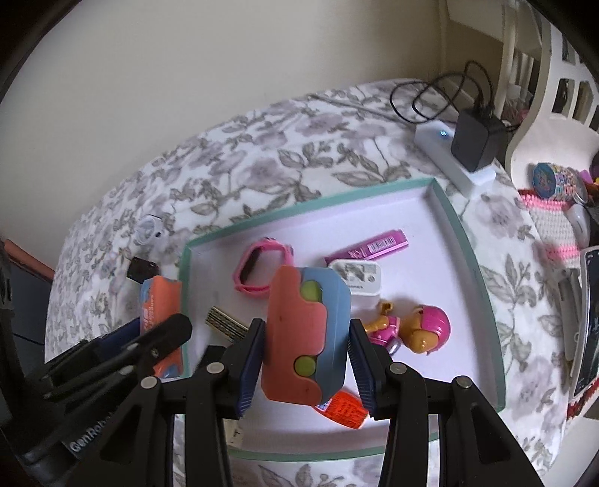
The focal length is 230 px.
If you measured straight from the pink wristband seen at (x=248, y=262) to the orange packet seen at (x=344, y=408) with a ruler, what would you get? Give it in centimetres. 16.4
